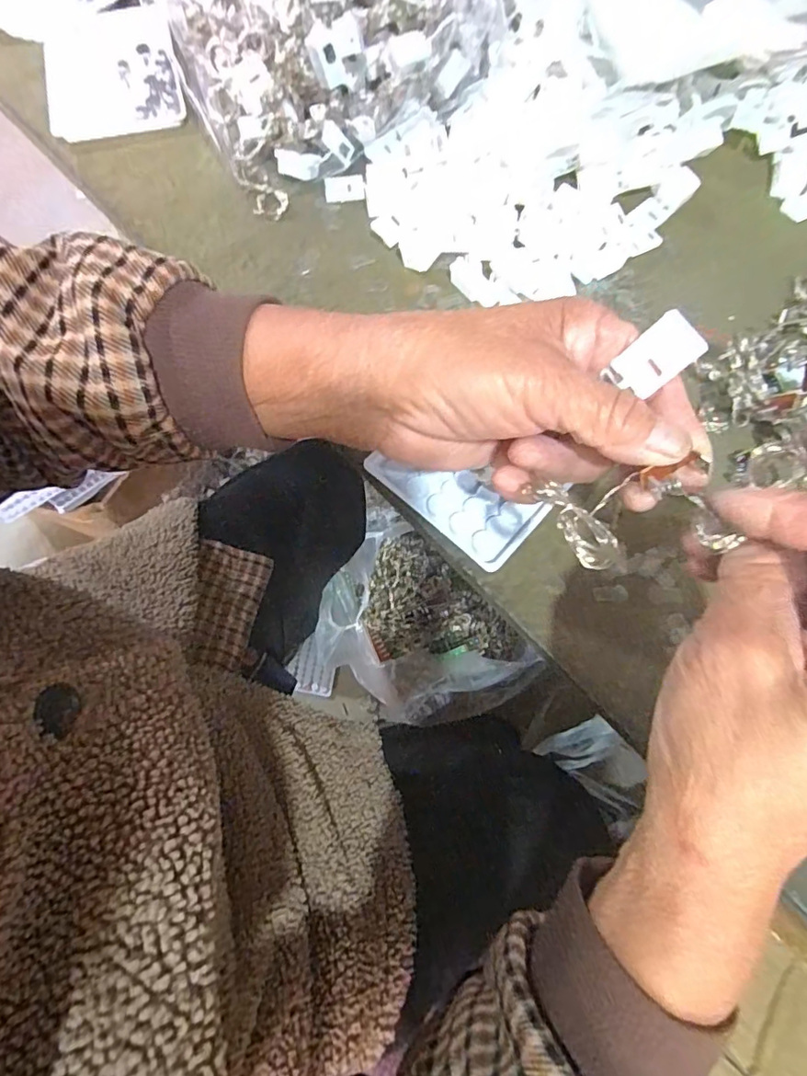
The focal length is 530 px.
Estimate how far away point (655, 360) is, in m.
0.195
